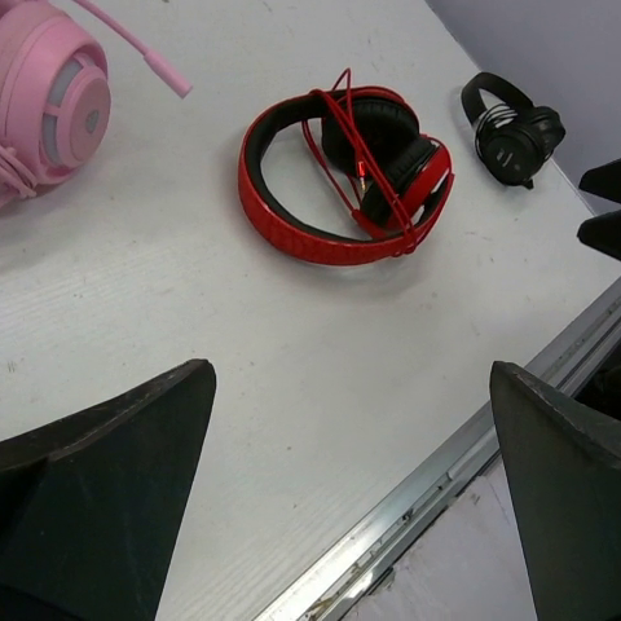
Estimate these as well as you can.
The pink headphones near (36, 93) is fixed in place; which horizontal direction should the red headphones near (373, 141) be shifted to reach it? left
Can you confirm whether the red headphones near (373, 141) is wider than 7.4 cm? Yes.
The pink headphones near (36, 93) stays put while the red headphones near (373, 141) is moved to it. Is that move closer to the camera or farther from the camera? closer
